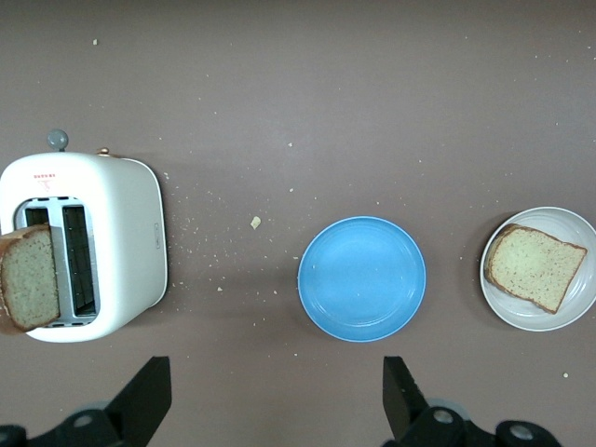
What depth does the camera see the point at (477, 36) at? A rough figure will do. It's about 22 in away.
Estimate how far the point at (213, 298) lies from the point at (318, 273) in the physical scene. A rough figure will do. They're about 7 in apart.
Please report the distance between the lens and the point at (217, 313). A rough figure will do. Its depth is about 23 in.
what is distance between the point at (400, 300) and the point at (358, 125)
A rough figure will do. 11 in or so.
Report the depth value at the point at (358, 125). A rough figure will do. I'd estimate 22 in.
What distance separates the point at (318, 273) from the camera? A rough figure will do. Depth: 22 in.
